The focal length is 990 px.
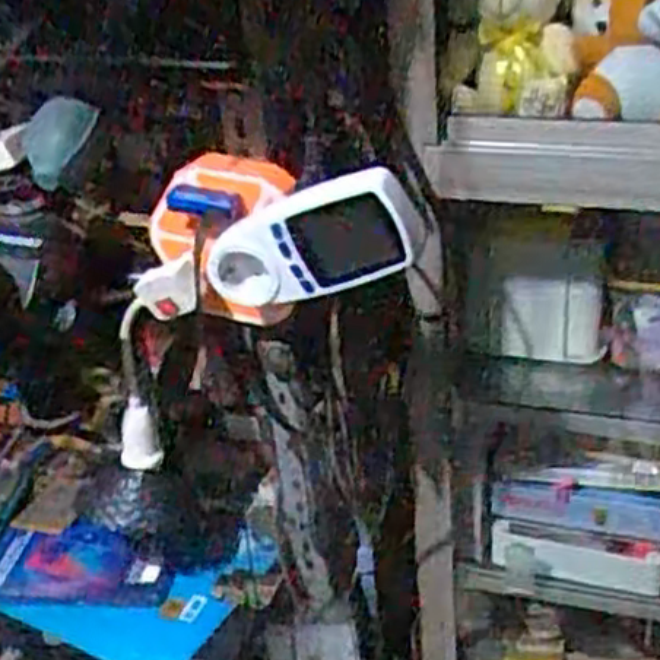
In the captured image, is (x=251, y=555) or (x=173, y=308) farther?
(x=251, y=555)

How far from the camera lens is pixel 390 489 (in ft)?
3.549

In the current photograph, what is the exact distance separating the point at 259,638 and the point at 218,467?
24.8 cm

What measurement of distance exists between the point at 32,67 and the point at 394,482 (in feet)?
1.816

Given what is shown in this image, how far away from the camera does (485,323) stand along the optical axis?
106.5cm

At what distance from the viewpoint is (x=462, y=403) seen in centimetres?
105.6

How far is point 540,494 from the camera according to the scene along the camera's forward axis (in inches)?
42.40

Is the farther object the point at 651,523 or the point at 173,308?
the point at 651,523

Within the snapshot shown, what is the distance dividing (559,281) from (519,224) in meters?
0.090

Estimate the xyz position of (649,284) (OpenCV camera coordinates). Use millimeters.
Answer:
(320, -47, 980)

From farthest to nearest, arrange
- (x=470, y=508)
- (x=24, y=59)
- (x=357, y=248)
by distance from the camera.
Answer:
(x=470, y=508) → (x=24, y=59) → (x=357, y=248)

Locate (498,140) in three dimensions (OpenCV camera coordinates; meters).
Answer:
(0.147, -0.164, 0.862)

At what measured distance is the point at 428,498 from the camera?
1.088m

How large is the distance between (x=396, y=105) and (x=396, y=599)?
0.600 m

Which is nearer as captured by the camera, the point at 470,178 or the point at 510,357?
the point at 470,178

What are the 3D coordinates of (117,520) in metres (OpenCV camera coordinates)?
(-0.215, 0.194, 1.020)

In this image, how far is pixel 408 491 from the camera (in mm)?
1082

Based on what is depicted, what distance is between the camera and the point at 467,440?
107.5 centimetres

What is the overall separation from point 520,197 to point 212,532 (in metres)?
0.462

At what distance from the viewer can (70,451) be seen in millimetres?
1173

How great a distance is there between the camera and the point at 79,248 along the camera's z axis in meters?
0.862

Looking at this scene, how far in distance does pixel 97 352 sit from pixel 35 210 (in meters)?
0.184

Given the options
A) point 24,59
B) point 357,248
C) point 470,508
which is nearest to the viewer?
point 357,248
